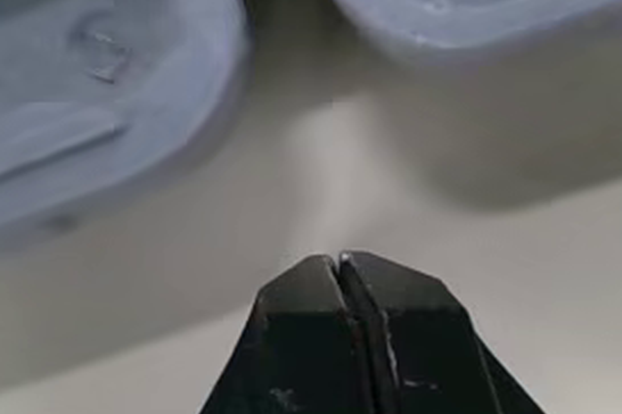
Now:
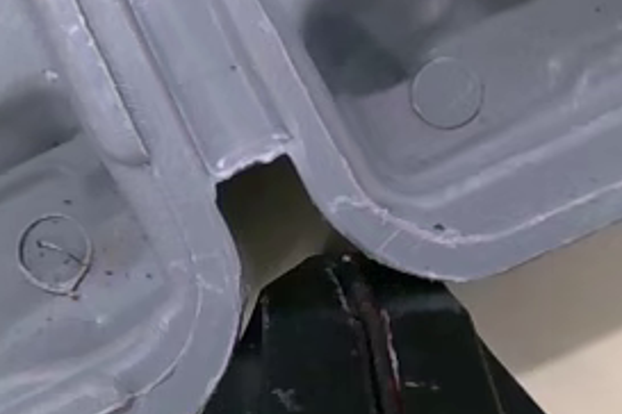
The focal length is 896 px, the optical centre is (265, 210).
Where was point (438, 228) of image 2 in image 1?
moved
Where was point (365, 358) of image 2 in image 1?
on the gripper
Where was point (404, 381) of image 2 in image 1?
on the gripper
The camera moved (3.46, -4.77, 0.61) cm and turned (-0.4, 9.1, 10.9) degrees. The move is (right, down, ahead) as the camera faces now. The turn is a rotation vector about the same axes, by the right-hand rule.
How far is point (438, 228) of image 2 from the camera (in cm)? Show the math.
Match in image 1: it moved, so can't triangulate
Depth by eye: about 8.1 cm
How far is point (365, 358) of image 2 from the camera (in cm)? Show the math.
Match in image 1: it moves with the camera, so can't triangulate
Depth by eye: about 7.3 cm
